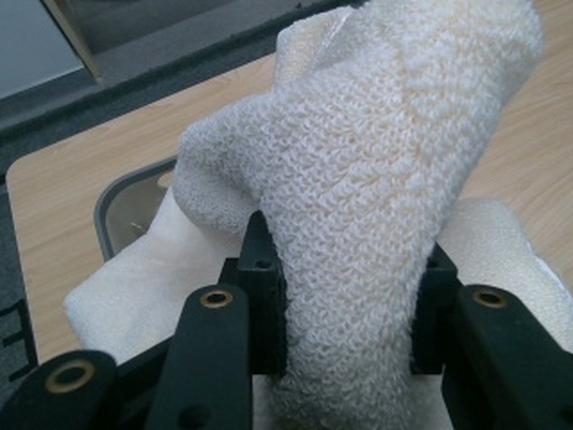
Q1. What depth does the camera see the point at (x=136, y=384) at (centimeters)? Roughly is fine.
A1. 7

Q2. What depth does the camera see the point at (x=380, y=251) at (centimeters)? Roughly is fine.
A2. 8

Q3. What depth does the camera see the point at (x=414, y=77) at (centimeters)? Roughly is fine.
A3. 8

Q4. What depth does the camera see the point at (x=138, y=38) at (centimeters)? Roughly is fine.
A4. 149

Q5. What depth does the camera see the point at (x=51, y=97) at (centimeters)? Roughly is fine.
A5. 135

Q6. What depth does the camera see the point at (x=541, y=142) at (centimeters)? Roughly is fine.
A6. 43

